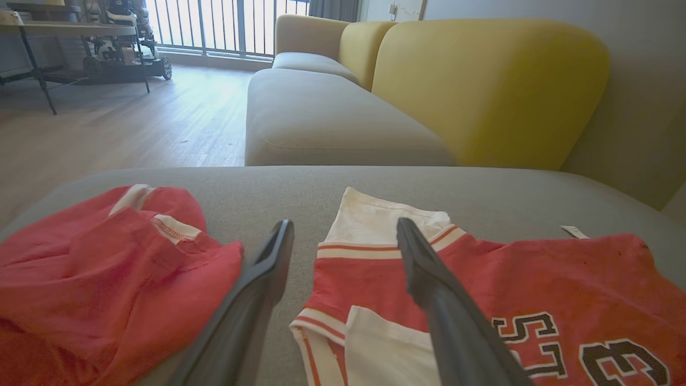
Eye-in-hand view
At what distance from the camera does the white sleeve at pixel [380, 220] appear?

Approximately 31.4 centimeters.

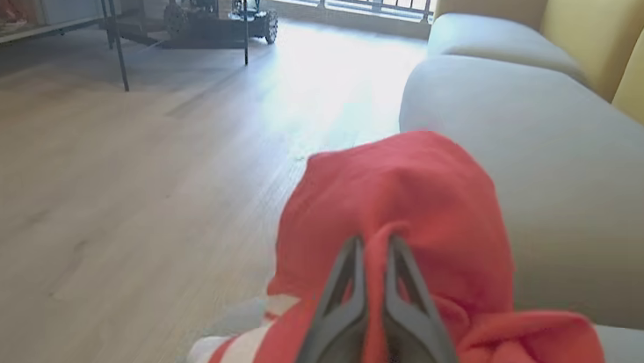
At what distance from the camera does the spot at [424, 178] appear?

Approximately 11.6 centimeters.

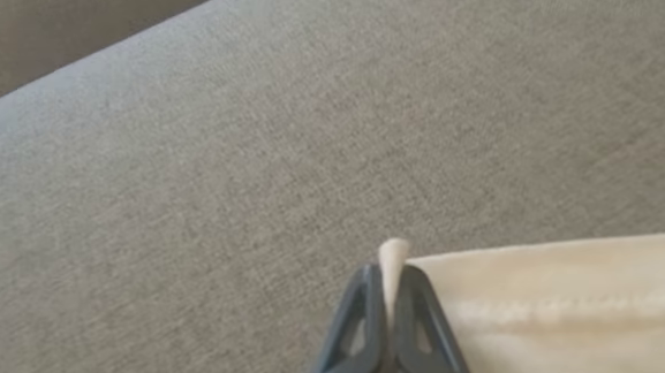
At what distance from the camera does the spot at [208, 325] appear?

Approximately 11.5 centimeters.

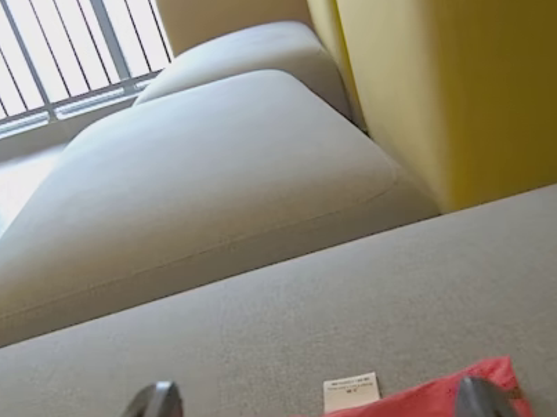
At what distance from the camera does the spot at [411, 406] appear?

Approximately 28.5 centimeters.

